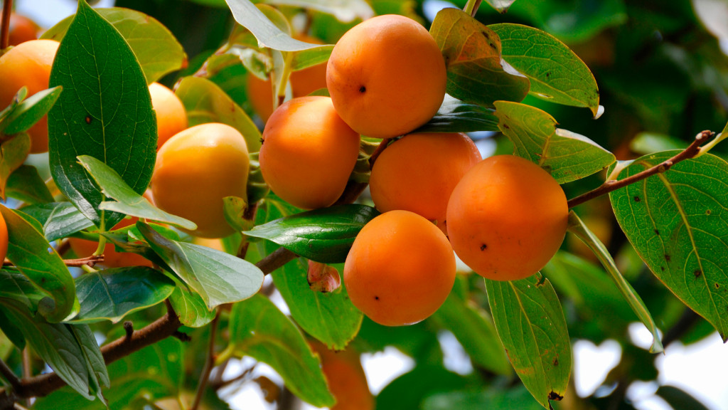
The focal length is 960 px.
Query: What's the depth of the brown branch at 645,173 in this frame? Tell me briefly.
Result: Around 48.0 cm.
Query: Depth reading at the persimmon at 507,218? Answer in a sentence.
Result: It's about 44.9 cm away.
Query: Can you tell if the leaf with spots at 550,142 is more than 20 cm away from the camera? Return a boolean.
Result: true
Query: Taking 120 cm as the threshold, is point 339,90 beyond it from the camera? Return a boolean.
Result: false
